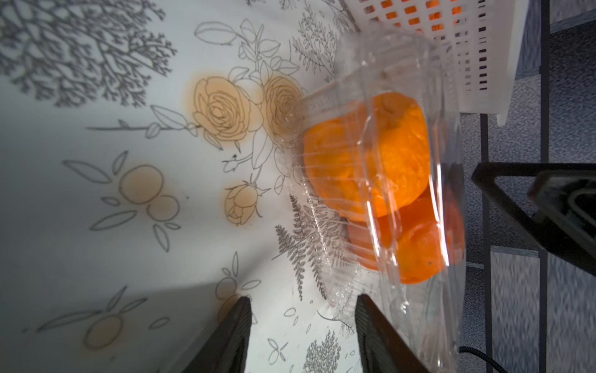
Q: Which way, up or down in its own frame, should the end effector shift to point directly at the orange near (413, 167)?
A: Up.
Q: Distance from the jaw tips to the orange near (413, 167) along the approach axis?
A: 4.3 centimetres.
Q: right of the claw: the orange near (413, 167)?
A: Yes.
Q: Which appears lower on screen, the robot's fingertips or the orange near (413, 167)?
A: The robot's fingertips.
